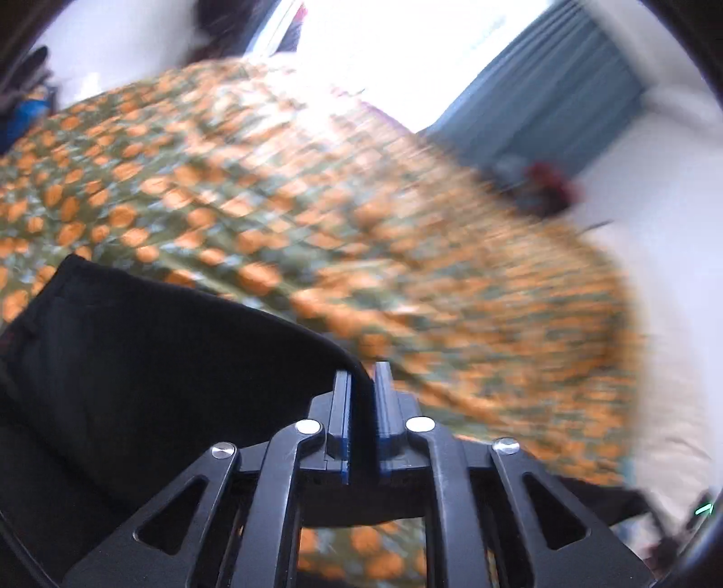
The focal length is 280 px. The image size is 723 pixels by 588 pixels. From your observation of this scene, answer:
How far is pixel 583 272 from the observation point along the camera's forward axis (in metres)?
0.819

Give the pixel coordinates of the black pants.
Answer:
[150, 361]

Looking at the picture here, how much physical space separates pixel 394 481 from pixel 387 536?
306 mm

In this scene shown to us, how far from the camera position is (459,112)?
1.561m

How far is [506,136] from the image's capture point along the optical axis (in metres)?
1.570

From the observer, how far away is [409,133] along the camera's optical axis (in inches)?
44.95

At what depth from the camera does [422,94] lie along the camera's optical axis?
5.797ft

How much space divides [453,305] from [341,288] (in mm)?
286

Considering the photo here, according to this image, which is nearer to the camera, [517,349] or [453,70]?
[517,349]

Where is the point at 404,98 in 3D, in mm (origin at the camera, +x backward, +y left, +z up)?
(-1852, -383, 1654)

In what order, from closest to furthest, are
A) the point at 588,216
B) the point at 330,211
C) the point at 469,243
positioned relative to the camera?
the point at 330,211
the point at 469,243
the point at 588,216

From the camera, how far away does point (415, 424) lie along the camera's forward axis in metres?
0.075

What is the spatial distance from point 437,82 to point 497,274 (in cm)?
186.0

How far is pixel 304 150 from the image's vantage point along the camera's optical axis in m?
0.592

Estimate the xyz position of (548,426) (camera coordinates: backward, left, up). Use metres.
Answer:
(-0.555, -0.504, -0.335)

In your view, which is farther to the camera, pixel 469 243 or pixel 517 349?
pixel 469 243

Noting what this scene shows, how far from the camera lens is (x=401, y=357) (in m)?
0.428

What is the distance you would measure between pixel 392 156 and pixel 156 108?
29.00 inches
